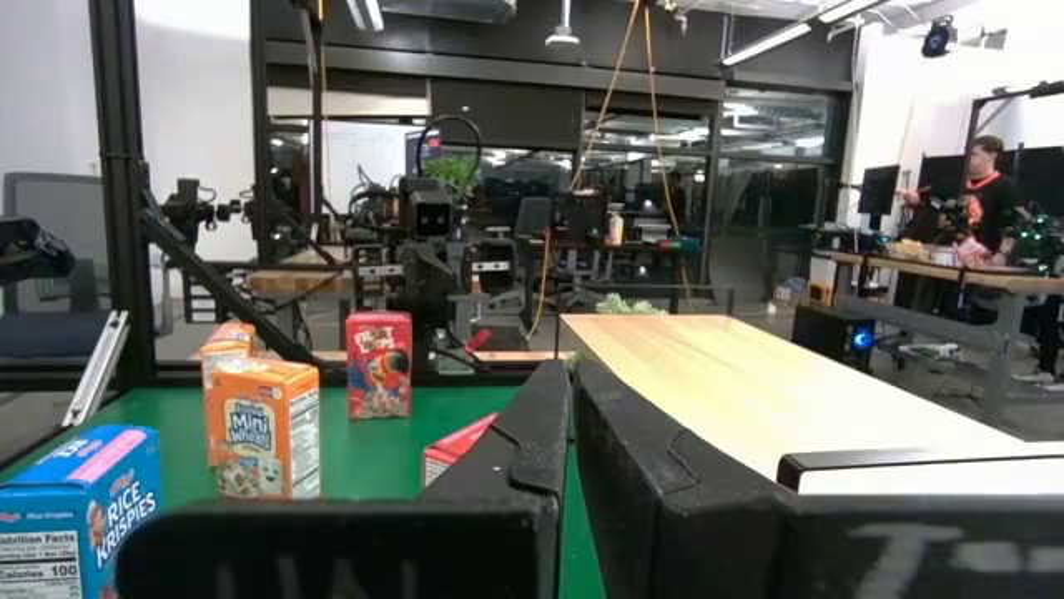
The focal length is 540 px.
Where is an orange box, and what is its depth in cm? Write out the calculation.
Position in the image: (263, 428)
Opposite edges: (206, 426), (319, 423)
Size in the image = sqrt((319 - 206)^2 + (426 - 423)^2) = 113 px
Physical size: about 9.0 cm
Distance = focal length * physical size / size in the image = 540 * 9.0 / 113 = 43.0 cm
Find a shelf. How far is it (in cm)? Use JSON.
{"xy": [730, 391], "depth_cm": 34.6}
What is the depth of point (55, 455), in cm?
28.4
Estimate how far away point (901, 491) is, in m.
0.22
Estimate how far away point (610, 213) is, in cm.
461.4
